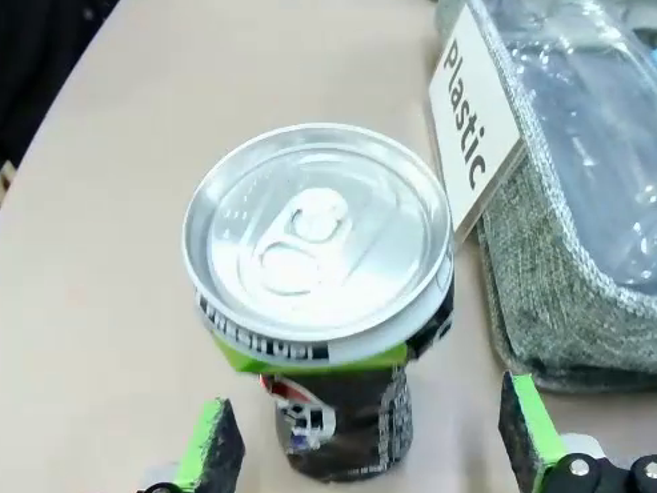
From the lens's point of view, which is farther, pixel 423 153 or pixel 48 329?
pixel 423 153

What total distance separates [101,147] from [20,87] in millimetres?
305

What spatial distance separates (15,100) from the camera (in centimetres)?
48.7

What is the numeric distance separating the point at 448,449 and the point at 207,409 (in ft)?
0.348

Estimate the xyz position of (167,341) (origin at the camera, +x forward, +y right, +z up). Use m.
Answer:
(0.222, -0.078, -0.045)

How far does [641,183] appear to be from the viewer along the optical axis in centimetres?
23.8

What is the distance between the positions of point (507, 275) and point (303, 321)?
0.134m

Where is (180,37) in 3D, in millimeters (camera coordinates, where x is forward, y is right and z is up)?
(382, -129, 182)

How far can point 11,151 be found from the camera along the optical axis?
512 millimetres

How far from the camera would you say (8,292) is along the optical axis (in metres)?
0.249

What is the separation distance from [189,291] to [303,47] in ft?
0.707

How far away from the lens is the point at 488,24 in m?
0.202

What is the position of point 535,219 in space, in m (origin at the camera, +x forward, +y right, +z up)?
(0.159, 0.072, 0.010)

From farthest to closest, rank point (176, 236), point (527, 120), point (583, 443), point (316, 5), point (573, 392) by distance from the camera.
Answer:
point (316, 5) → point (176, 236) → point (573, 392) → point (527, 120) → point (583, 443)

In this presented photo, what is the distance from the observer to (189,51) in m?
0.366

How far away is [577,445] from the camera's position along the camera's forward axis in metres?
0.098

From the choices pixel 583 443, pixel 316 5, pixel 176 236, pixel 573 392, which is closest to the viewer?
pixel 583 443

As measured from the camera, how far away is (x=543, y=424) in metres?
0.107

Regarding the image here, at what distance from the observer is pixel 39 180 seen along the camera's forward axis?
30.1 centimetres

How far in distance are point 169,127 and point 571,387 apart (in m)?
0.285

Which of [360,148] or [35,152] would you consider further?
[35,152]

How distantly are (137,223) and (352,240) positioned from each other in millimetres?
209
